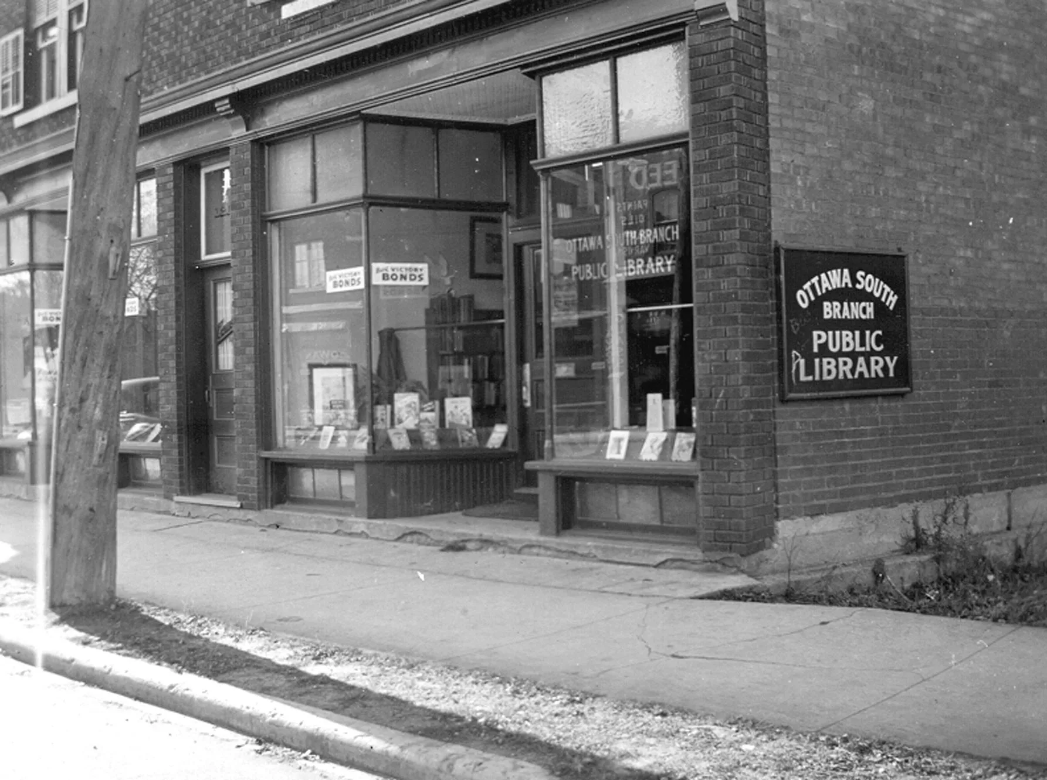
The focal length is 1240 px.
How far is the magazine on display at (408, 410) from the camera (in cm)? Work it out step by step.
Edges: (406, 392), (406, 429)
Real span: about 36.1 cm
Span in the image = 429 - 392 = 37 px
Distance = focal length * real span / span in the image = 1240 * 36.1 / 37 = 1209.8 cm
